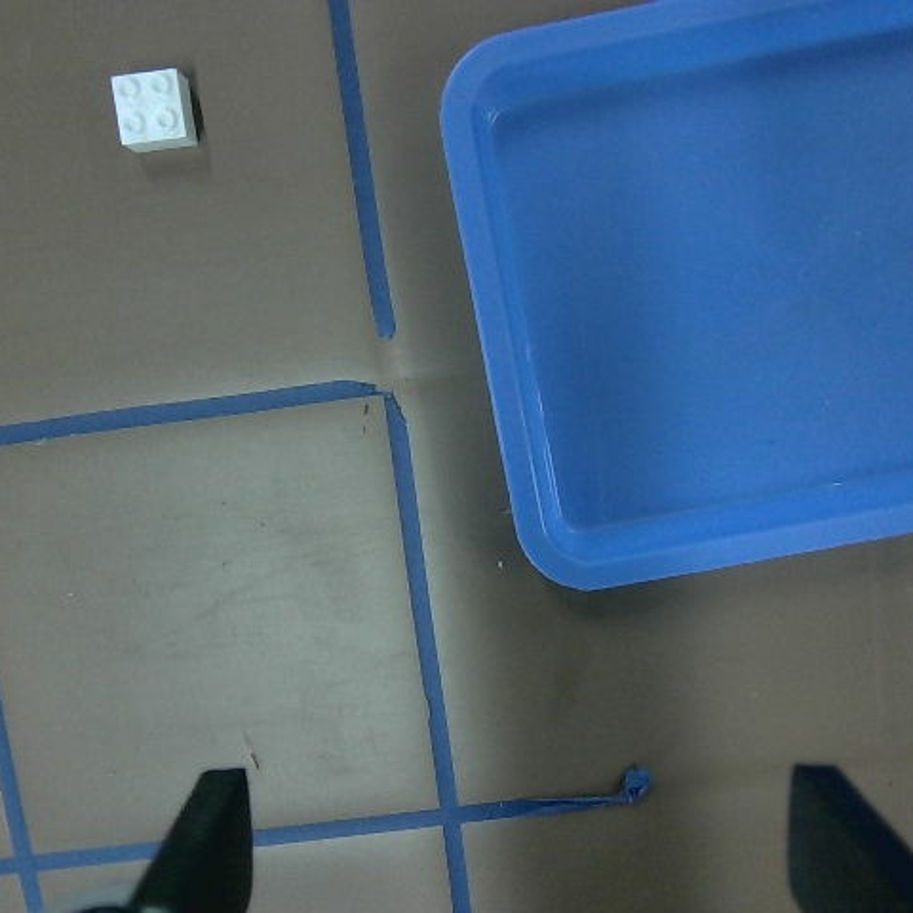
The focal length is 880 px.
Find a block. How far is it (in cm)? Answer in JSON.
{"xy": [155, 111], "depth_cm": 42.1}
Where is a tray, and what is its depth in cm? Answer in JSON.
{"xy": [754, 286], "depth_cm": 44.5}
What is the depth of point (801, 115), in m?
0.434
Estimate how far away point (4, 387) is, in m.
0.460
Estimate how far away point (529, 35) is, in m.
0.400
